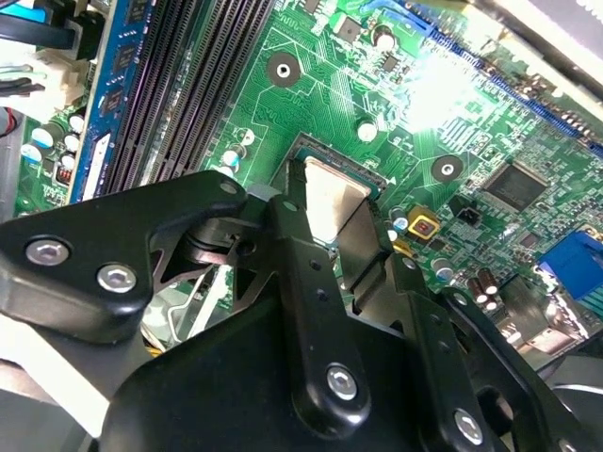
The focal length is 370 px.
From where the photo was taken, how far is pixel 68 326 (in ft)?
0.20

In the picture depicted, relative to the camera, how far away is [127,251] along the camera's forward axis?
2.83 inches

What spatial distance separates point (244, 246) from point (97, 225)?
0.148ft

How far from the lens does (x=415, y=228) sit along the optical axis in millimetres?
159

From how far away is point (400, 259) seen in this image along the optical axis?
0.12 m

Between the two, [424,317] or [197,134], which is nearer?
[424,317]

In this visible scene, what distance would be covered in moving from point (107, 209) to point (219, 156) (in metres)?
0.08

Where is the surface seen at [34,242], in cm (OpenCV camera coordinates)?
(-4.6, 0.3, 6.4)

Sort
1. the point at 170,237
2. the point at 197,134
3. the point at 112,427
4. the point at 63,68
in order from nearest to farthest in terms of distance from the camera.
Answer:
the point at 112,427 < the point at 170,237 < the point at 63,68 < the point at 197,134

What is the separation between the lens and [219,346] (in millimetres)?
67

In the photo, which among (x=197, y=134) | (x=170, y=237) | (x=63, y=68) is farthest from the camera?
(x=197, y=134)

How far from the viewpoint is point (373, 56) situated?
0.13m

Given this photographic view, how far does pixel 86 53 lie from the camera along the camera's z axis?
0.380ft

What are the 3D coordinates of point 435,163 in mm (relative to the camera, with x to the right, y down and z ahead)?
(54, -24, 150)

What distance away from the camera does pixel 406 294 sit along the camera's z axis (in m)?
0.10

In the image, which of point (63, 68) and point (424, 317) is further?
point (63, 68)

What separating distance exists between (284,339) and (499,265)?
14.2cm

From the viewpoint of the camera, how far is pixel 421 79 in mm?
132

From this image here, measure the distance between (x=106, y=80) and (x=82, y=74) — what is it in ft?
0.09

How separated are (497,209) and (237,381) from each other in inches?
5.53

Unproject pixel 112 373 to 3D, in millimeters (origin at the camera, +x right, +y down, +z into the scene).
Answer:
(-31, 25, 61)

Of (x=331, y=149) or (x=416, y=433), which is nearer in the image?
(x=416, y=433)
